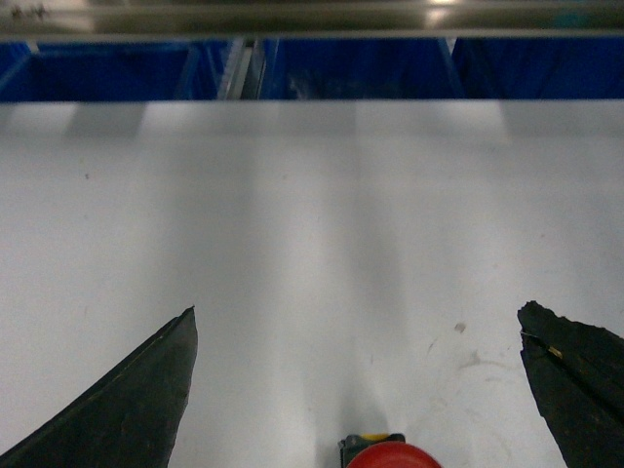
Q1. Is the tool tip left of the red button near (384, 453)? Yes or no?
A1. Yes.

